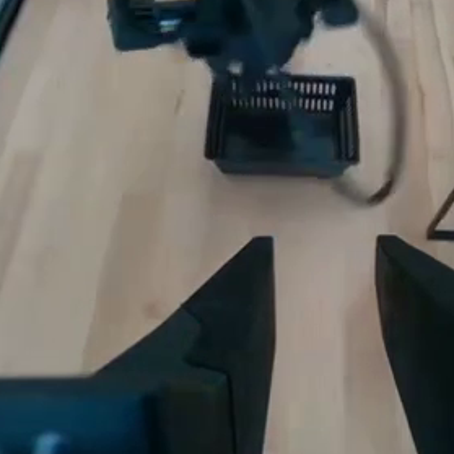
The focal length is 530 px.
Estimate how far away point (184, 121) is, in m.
0.611
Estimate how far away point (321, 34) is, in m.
0.686
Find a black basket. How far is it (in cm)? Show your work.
Location: (282, 126)
Edges: (206, 120), (357, 127)
Size in pixels = sqrt((357 - 206)**2 + (127 - 120)**2) = 151 px
Actual size ~ 15.8 cm
Distance from the camera = focal length * actual size / size in pixels = 530 * 15.8 / 151 = 55.5 cm
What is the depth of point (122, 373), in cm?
5.7
